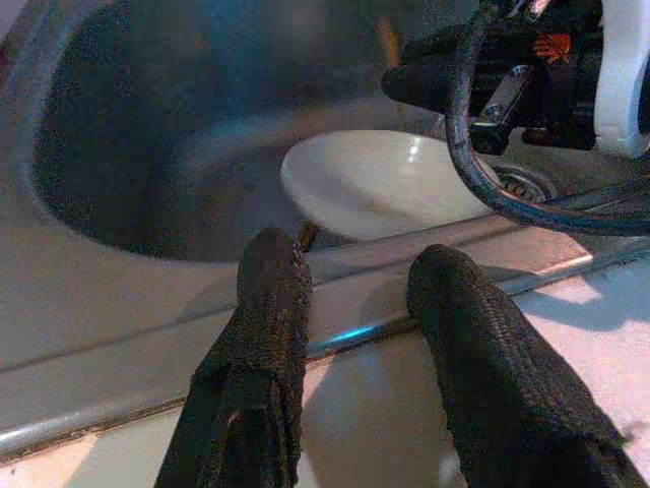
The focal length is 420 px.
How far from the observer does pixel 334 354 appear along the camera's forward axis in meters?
0.10

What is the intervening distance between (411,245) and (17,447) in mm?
103

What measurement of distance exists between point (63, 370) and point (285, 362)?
0.06m

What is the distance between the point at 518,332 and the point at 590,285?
6.7 cm

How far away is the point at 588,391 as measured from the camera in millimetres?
60

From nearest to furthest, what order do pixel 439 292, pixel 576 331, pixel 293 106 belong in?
pixel 439 292 < pixel 576 331 < pixel 293 106

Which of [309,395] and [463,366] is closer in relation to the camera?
[463,366]

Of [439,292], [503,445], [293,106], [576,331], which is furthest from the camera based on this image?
[293,106]

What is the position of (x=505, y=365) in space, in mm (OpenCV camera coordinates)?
(28, 18, 64)

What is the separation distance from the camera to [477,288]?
0.08 m

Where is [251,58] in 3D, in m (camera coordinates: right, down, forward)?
(-0.069, -0.174, 0.370)

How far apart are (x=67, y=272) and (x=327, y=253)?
2.78 inches

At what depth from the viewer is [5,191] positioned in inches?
5.28

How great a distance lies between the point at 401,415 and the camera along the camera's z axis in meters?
0.09

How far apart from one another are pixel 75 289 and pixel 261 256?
55 millimetres

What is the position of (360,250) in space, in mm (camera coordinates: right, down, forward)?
(9, 0, 116)

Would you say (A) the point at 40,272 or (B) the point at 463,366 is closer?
(B) the point at 463,366

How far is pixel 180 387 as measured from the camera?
0.09m

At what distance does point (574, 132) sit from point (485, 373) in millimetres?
115

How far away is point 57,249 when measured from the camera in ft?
0.38

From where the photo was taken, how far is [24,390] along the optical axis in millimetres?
89

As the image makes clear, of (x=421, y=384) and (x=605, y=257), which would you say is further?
(x=605, y=257)

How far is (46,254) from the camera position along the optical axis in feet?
0.38
